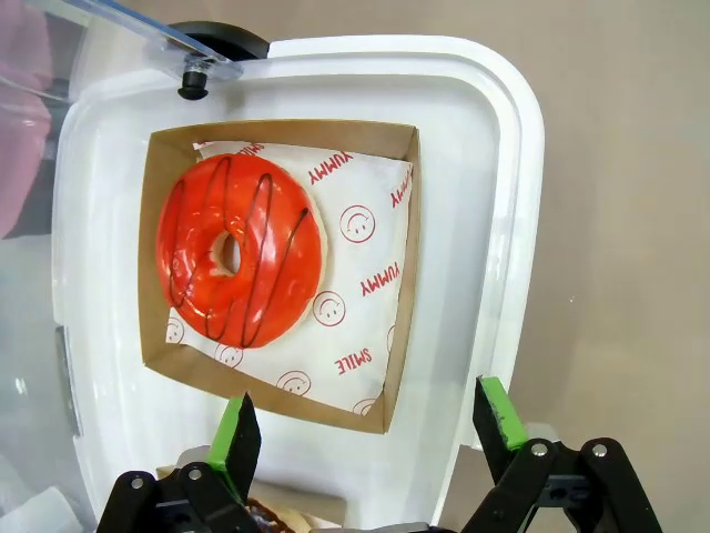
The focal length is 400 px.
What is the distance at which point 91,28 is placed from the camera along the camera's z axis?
243 mm

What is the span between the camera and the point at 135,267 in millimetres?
238

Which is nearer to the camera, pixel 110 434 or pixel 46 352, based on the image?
pixel 46 352

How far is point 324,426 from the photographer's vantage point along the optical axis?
20.9 cm

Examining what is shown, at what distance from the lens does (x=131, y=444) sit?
0.859ft

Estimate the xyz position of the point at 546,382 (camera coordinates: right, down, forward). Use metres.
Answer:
(0.096, 0.055, 0.180)

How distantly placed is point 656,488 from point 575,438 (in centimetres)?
7.7

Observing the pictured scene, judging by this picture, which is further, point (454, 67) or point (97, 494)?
point (97, 494)

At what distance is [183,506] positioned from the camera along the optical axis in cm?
8.5

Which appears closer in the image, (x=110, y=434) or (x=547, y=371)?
(x=547, y=371)

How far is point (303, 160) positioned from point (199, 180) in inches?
2.07

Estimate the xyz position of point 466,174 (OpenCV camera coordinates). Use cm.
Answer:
(5.1, -4.4, 17.3)

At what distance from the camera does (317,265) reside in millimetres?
176

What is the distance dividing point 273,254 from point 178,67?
0.098 m

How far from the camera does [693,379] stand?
155 millimetres

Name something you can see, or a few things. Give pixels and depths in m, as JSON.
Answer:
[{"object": "brown cardboard box", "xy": [399, 278], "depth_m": 0.189}, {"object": "red donut", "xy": [240, 264], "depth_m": 0.174}]

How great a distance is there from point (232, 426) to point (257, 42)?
160mm

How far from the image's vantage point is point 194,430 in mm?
237
